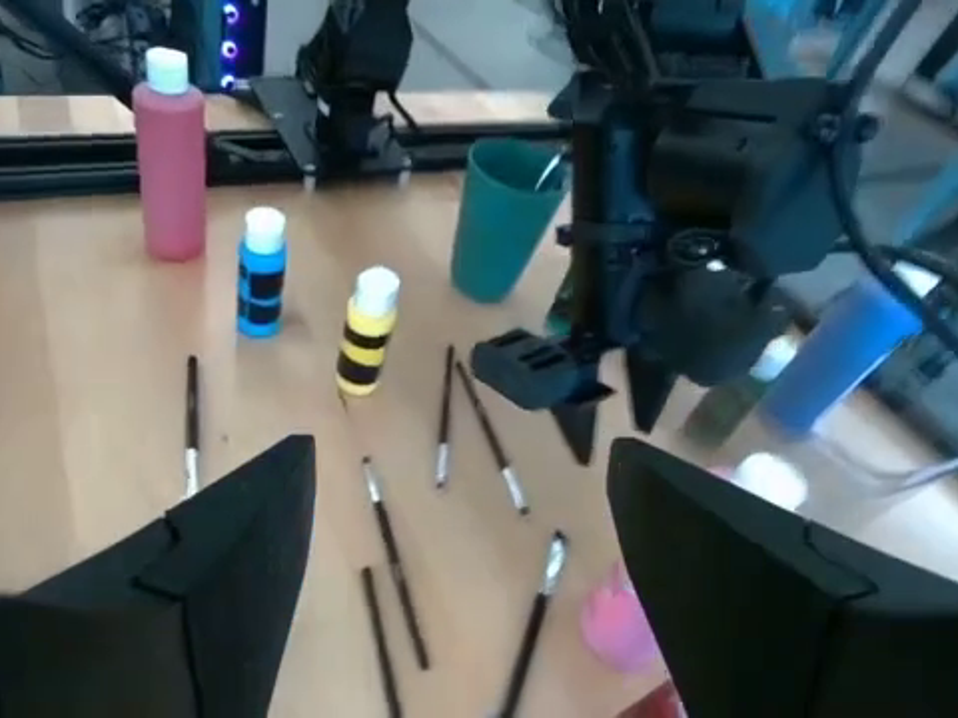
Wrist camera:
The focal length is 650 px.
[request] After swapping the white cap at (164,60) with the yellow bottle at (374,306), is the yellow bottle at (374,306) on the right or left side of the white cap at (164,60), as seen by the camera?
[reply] left
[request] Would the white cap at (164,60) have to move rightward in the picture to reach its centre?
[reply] yes
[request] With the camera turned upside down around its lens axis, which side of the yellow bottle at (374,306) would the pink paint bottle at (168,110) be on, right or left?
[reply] right
